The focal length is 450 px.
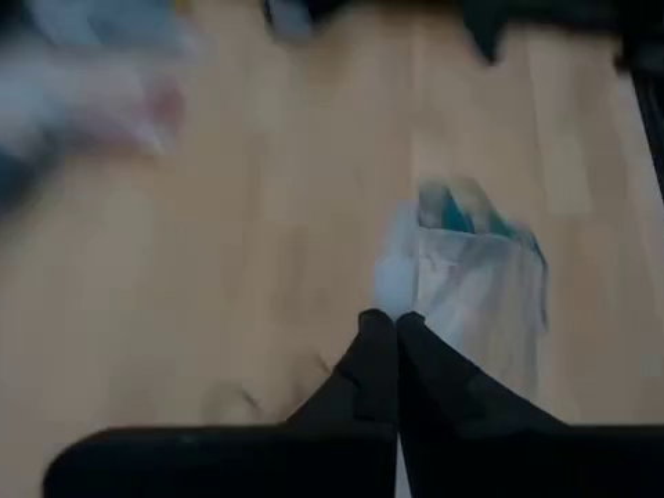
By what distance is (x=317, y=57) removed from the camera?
45.6cm

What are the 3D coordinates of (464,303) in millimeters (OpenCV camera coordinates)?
(106, 44, 354)

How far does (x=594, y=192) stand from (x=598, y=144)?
61 millimetres

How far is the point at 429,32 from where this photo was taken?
483 mm

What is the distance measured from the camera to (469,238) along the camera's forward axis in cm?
37.8

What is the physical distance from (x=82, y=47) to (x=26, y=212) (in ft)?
0.571

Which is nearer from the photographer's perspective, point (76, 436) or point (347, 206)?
point (76, 436)

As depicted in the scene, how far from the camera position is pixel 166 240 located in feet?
1.189

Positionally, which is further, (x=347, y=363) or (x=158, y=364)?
(x=158, y=364)

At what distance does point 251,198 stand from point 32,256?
0.557 feet

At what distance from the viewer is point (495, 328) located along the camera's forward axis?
1.139ft

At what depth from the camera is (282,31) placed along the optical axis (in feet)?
1.532

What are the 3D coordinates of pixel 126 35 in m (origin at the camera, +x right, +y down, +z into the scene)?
(-0.196, -0.205, 0.437)

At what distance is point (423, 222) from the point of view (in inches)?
15.04

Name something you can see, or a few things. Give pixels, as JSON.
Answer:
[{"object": "clear plastic bag", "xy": [477, 282]}]

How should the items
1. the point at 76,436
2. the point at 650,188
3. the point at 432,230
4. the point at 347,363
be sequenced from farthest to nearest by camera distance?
the point at 650,188, the point at 432,230, the point at 76,436, the point at 347,363

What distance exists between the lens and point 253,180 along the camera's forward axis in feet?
1.281

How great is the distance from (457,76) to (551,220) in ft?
0.591
